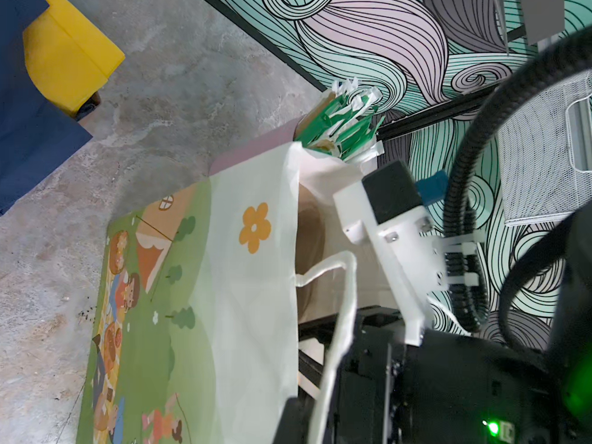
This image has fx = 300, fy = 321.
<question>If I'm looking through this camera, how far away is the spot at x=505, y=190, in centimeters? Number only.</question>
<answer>63.1</answer>
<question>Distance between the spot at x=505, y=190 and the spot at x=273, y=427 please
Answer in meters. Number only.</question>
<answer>0.690</answer>
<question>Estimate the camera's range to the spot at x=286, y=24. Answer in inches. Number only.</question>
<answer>22.6</answer>
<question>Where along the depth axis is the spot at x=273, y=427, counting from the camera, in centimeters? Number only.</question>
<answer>11.9</answer>
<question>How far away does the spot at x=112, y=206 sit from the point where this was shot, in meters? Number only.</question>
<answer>0.330</answer>
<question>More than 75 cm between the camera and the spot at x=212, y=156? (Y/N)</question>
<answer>N.</answer>
